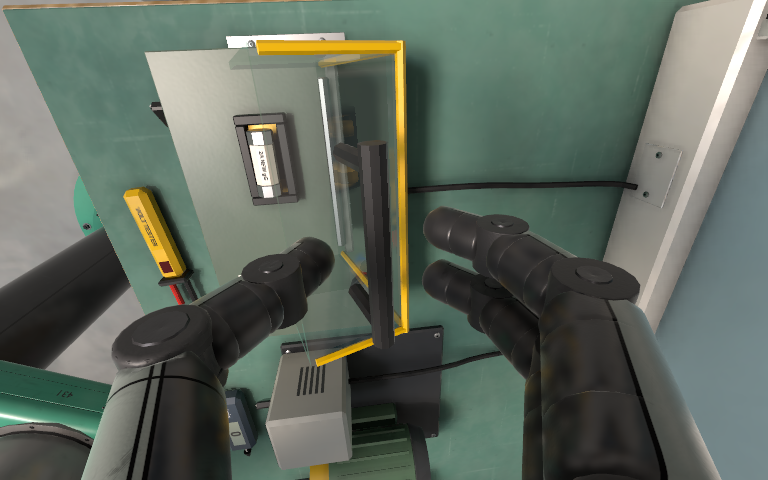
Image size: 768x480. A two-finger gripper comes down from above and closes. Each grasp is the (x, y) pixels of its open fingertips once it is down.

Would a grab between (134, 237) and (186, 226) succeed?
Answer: Yes

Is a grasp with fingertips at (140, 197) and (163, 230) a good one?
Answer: No

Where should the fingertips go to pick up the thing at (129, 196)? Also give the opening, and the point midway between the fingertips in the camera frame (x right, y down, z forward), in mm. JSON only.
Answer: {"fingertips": [[126, 218], [197, 253]], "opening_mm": 87, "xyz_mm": [-278, -4, 408]}

